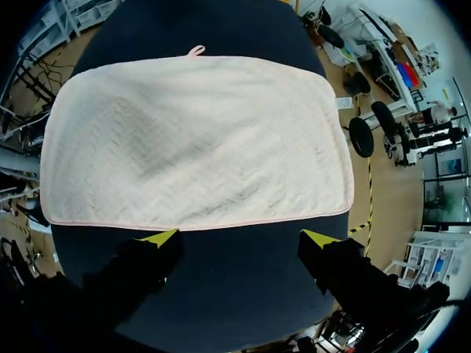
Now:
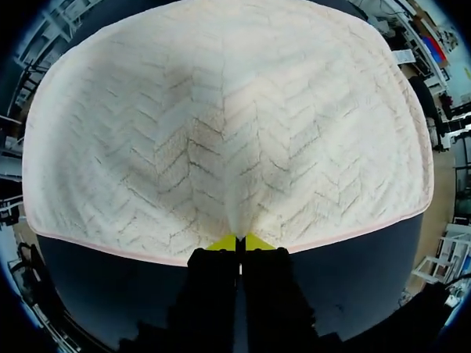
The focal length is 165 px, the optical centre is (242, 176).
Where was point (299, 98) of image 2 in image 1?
[250, 149]
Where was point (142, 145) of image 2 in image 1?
[168, 169]
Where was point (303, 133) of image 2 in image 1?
[249, 168]
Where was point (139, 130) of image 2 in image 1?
[166, 160]
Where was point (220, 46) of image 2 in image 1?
[210, 112]
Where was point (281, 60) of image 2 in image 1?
[244, 124]
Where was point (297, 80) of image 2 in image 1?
[251, 138]
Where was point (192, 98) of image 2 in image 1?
[195, 147]
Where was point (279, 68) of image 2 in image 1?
[242, 130]
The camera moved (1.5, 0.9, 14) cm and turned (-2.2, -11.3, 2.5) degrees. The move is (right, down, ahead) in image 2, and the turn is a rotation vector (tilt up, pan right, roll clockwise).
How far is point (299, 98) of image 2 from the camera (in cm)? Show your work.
Same point in image 1: (250, 149)
Lens distortion: too large to triangulate
Depth ~ 12.3 cm
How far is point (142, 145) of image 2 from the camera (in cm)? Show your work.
Same point in image 1: (168, 169)
Lens distortion: too large to triangulate
Depth ~ 11.5 cm
